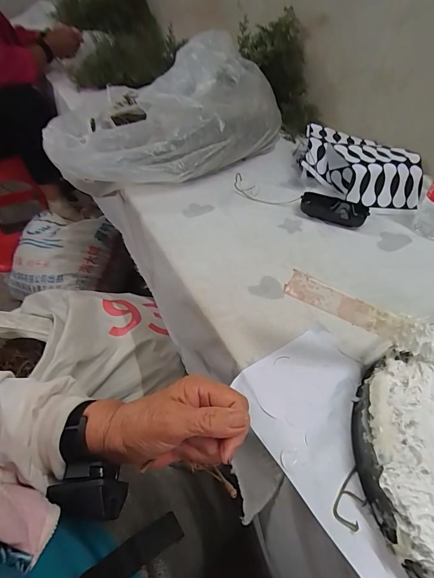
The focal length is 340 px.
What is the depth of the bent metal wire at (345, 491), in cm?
28.5
